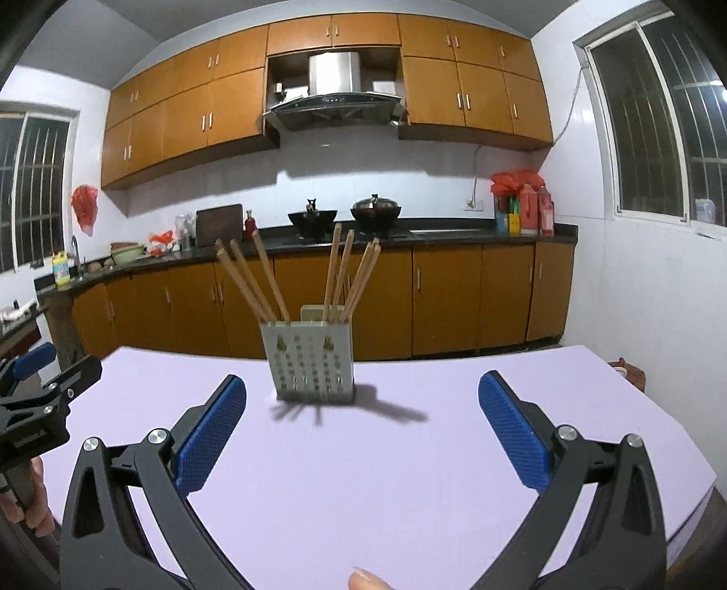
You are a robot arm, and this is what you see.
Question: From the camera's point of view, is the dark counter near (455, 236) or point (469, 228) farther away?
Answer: point (469, 228)

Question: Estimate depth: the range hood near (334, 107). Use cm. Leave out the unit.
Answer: 144.3

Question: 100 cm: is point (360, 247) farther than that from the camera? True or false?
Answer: True.

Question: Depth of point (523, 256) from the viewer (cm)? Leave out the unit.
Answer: 155.0

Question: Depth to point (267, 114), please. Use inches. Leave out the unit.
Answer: 56.7

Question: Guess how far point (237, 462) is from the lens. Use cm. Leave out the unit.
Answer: 30.1

